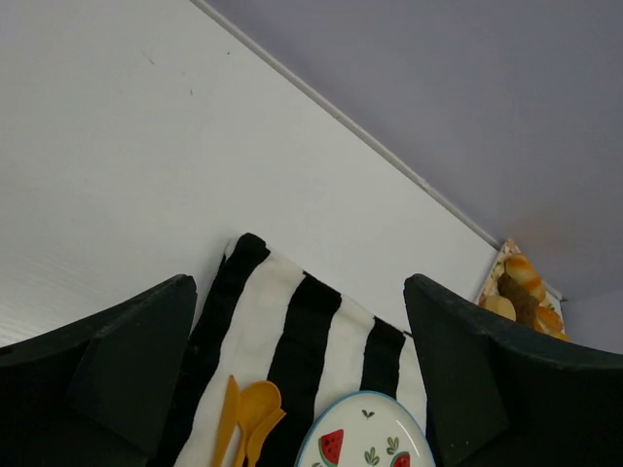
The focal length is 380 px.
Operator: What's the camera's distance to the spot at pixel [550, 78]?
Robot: Approx. 524 millimeters
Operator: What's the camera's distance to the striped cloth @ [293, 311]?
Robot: Approx. 400 millimeters
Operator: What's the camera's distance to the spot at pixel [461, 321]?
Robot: Approx. 97 millimeters
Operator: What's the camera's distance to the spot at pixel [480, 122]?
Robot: Approx. 601 millimeters
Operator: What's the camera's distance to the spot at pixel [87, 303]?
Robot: Approx. 290 millimeters
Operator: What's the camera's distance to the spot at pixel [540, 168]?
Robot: Approx. 648 millimeters
